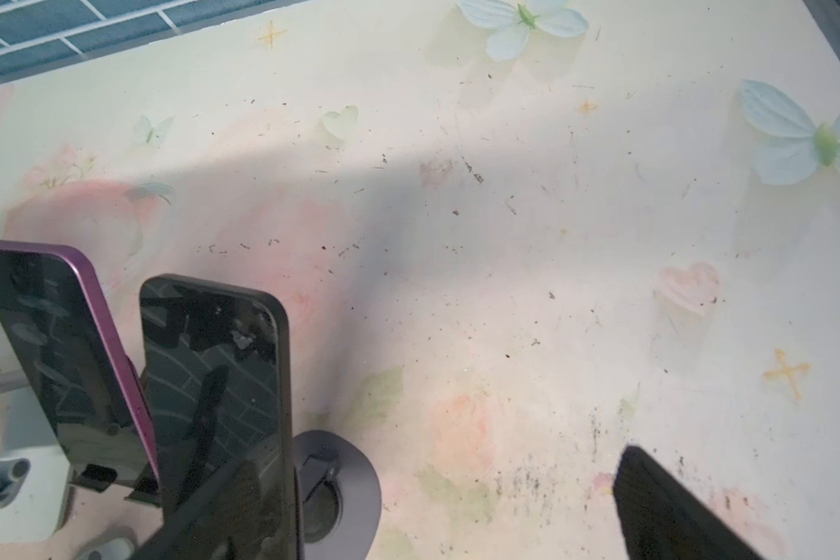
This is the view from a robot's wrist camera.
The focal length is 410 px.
The distance from the gripper fingertips to the dark phone located at (212, 328) is what? Report lengths in cm.
11.0 cm.
The distance from the gripper fingertips to the purple phone located at (39, 279) is what? Report lengths in cm.
22.8 cm.
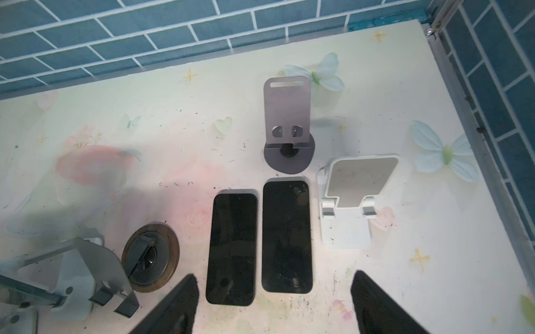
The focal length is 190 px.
The distance from the gripper fingertips to the phone located at (233, 235) is what? Report lengths in cm.
20.6 cm.
